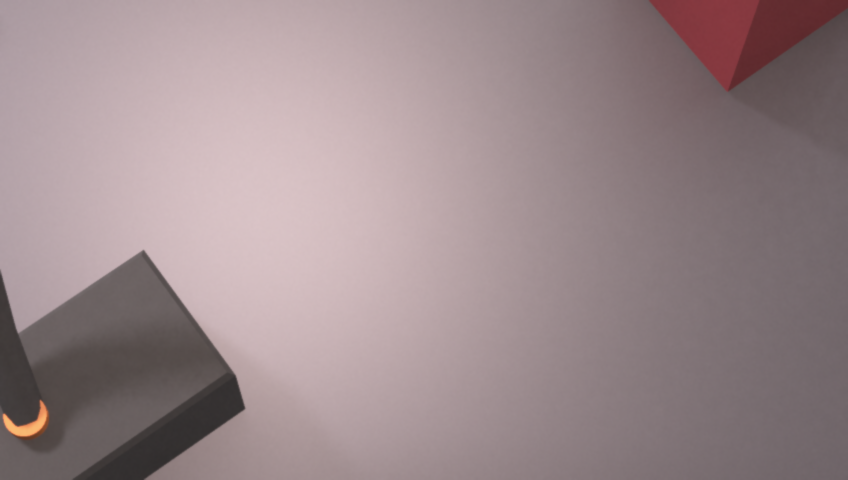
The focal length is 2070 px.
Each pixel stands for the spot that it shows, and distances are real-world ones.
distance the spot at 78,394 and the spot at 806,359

0.258 metres.

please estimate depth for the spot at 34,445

0.680 metres.

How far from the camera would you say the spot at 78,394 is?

0.686 metres.

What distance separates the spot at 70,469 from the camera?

0.678 metres.

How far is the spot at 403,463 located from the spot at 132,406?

0.101 metres.

